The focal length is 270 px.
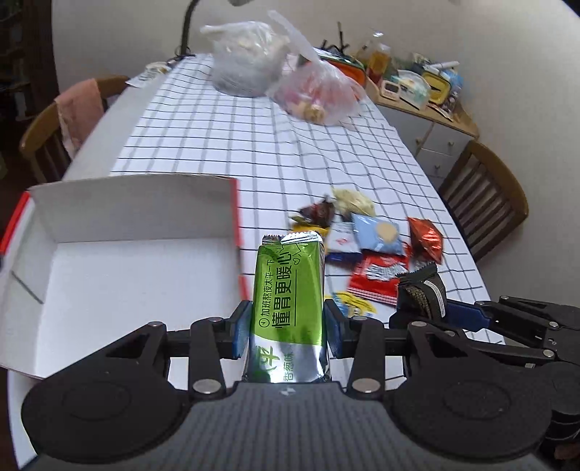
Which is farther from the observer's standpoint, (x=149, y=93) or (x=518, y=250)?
(x=518, y=250)

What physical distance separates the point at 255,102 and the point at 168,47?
0.54 m

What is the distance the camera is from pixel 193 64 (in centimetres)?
69.6

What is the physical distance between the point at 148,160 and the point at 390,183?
48.2 cm

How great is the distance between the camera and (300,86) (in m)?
0.58

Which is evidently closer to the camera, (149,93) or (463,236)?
(149,93)

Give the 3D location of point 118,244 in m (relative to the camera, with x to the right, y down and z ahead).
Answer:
(-0.229, 0.004, 0.318)

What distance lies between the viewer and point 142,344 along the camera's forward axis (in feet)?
0.27

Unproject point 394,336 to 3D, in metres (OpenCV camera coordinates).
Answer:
(0.040, 0.035, 0.091)

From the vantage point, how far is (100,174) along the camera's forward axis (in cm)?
38.7

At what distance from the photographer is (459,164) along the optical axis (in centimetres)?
102.5

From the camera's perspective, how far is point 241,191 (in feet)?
1.41

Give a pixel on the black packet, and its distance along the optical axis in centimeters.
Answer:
[422,289], 15.2 centimeters

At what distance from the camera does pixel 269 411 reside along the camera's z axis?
5.2 centimetres

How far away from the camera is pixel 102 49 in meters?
0.67

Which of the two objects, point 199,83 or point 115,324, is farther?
point 199,83

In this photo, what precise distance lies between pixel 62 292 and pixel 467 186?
137.9 cm

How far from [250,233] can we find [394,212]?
273mm
